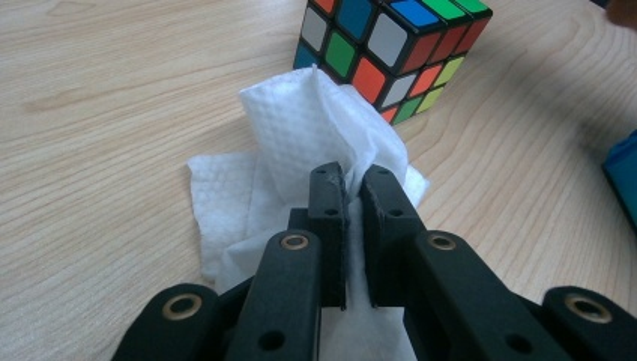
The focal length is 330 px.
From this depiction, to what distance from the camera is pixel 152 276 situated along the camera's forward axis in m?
0.099

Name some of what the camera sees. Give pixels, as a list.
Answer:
- white tissue [301, 143]

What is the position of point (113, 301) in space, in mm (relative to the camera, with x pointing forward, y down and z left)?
(93, 35, 59)

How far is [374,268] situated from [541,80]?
234 mm

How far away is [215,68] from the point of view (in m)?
0.158

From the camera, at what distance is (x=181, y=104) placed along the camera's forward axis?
0.460 feet

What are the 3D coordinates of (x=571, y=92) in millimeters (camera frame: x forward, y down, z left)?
(236, -64, -185)

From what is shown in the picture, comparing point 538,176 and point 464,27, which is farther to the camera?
point 538,176

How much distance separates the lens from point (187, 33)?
0.168 meters

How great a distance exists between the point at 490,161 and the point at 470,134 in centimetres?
1.9

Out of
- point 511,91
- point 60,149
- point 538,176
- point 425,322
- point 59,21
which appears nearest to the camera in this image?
point 425,322

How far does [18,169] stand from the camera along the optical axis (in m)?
0.108

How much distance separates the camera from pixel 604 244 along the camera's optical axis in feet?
0.510

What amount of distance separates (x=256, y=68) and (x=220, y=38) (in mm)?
29

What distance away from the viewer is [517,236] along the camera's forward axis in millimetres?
144

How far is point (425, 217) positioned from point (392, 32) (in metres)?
0.073

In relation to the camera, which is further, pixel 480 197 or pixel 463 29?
pixel 480 197

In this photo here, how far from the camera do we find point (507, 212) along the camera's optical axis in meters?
0.151
